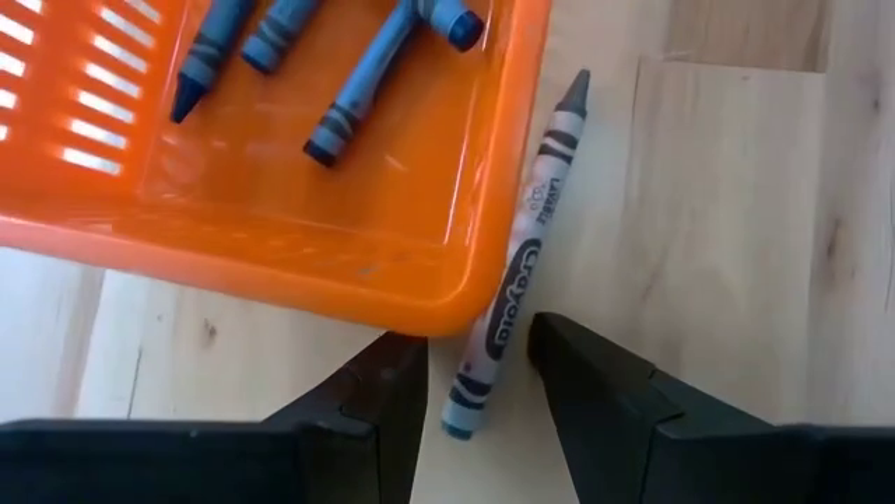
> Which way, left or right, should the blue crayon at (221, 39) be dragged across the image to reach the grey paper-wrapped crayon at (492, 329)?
right
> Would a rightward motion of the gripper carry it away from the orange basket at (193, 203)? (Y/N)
Y
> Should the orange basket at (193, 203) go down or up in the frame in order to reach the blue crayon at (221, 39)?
up
